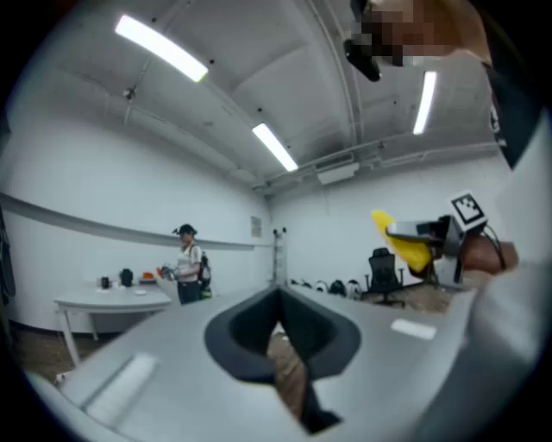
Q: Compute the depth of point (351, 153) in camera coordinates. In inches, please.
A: Roughly 94.4 in.
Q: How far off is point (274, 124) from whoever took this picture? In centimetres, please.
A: Roughly 217.0 cm.
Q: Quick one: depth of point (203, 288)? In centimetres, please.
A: Roughly 136.5 cm.
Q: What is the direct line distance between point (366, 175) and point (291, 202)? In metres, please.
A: Roughly 2.316 m.
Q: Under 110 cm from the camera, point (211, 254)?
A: No.
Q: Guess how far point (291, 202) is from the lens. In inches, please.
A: Roughly 157.2 in.
